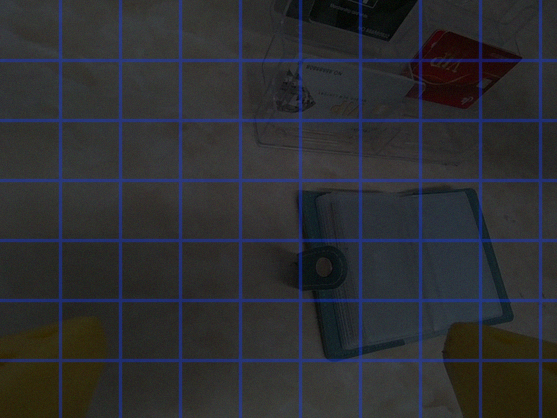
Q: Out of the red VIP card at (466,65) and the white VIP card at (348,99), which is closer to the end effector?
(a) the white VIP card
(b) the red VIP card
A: (a) the white VIP card
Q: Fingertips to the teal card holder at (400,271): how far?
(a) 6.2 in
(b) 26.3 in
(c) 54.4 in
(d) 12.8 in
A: (a) 6.2 in
